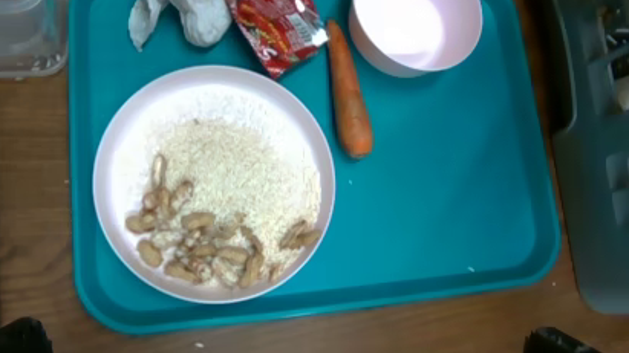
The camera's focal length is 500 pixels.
[request] Range to the spot at pixel (78, 8), in inches? Answer in a sentence.
[reply] The spot at pixel (78, 8) appears at a camera distance of 15.1 inches.
[request] What's the distance between the spot at pixel (236, 132) and the spot at pixel (91, 32), in inches? Answer in a sentence.
[reply] The segment joining the spot at pixel (236, 132) and the spot at pixel (91, 32) has a length of 5.7 inches.
[request] What depth would a depth sensor at the camera report for the spot at pixel (236, 132), in inches? Answer in a sentence.
[reply] The image puts the spot at pixel (236, 132) at a depth of 15.8 inches.
[request] Estimate the distance between the camera and the spot at pixel (534, 254). Use inches. Answer in a sentence.
[reply] Relative to the camera, the spot at pixel (534, 254) sits at a depth of 18.1 inches.
[request] I'd like the distance from the camera to the spot at pixel (377, 246). Use inches. Answer in a sentence.
[reply] The spot at pixel (377, 246) has a depth from the camera of 16.7 inches.
